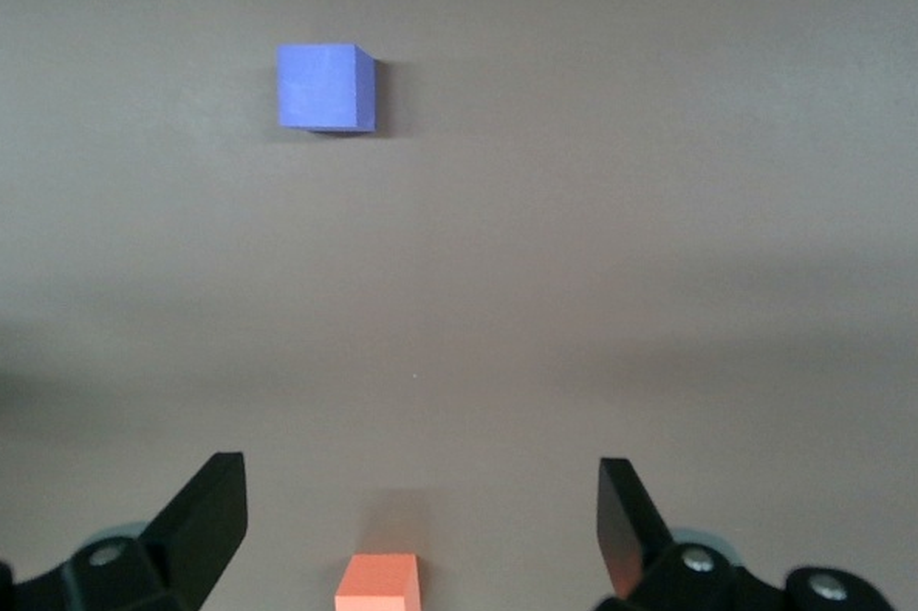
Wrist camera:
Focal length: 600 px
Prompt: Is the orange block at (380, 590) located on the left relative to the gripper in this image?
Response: yes

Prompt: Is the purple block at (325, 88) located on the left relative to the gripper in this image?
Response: yes

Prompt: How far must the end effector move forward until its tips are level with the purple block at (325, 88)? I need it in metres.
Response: Around 0.300 metres to go.

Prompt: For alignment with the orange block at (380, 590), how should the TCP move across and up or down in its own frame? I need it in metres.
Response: Move 0.062 metres to the left and 0.277 metres down.

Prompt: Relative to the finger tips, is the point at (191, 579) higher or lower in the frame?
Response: In the frame, the point at (191, 579) appears lower than the finger tips.

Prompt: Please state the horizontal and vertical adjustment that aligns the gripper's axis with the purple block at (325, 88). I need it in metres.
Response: In gripper coordinates, pointing the fingers straight at the purple block at (325, 88) calls for a shift of 0.091 metres to the left and 0.146 metres up.

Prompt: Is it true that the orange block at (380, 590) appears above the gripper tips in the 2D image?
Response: No.

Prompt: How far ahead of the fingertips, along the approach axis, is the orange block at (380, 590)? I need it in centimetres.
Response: Estimated 32.7 centimetres.

